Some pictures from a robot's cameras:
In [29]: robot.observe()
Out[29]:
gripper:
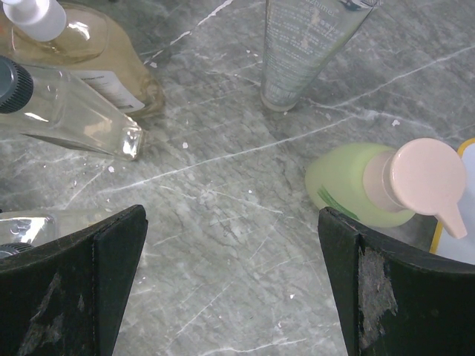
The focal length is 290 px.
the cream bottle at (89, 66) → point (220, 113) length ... 17 cm.
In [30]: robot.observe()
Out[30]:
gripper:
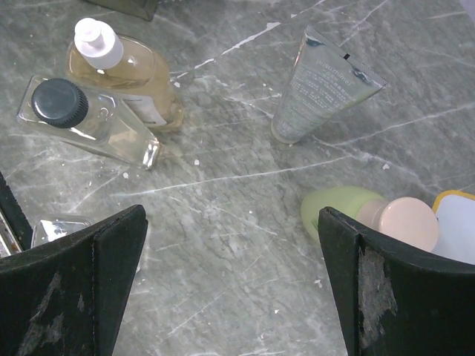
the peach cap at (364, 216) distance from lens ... 25 cm.
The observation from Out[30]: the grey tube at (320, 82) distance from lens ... 25 cm.
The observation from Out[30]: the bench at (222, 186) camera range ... 39 cm.
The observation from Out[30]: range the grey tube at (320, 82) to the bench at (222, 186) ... 19 cm.
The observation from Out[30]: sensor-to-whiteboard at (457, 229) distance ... 37 cm.
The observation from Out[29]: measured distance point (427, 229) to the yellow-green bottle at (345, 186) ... 19 cm.
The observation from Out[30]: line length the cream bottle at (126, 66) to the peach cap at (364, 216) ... 24 cm.
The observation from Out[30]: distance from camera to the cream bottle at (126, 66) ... 24 cm.
